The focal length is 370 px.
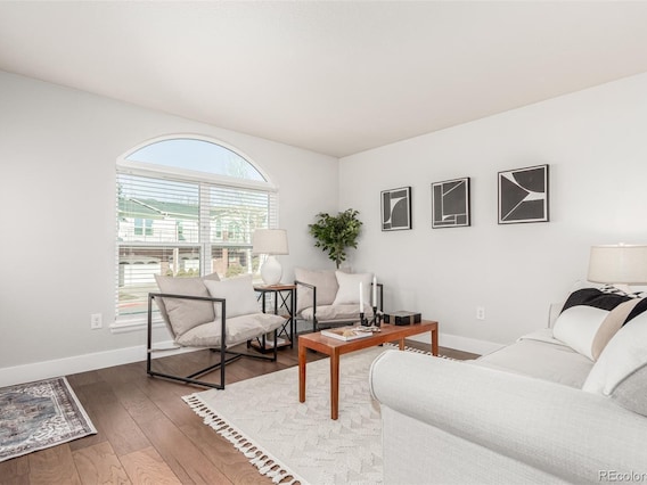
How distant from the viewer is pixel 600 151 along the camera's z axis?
10.1 ft

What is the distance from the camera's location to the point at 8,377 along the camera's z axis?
267 cm

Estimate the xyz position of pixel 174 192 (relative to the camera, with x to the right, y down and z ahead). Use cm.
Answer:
(-151, -50, 367)

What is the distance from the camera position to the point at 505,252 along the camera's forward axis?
361cm

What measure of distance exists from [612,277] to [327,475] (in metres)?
2.25

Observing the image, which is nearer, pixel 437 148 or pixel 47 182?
pixel 47 182

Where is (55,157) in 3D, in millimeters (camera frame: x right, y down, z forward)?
(-2180, -689, 2908)

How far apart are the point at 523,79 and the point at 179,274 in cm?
349

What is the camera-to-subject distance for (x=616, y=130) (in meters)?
3.00

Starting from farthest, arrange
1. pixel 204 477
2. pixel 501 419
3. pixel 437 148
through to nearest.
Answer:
pixel 437 148 > pixel 204 477 > pixel 501 419

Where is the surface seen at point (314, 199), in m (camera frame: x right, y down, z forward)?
(-0.12, -0.57, 4.90)

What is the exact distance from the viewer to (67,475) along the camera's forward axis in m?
1.64

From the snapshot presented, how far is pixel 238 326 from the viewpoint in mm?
2901

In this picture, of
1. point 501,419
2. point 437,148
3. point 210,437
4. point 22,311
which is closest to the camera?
point 501,419

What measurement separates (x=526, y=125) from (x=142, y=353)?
161 inches

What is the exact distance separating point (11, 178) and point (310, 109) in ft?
8.16

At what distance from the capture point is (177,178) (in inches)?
144

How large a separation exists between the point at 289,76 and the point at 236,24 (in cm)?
70

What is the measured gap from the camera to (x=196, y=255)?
3.83 m

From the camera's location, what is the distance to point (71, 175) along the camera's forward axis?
2.99m

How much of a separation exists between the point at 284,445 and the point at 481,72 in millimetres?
2840

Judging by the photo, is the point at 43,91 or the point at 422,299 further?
the point at 422,299

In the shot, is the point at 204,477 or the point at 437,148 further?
the point at 437,148
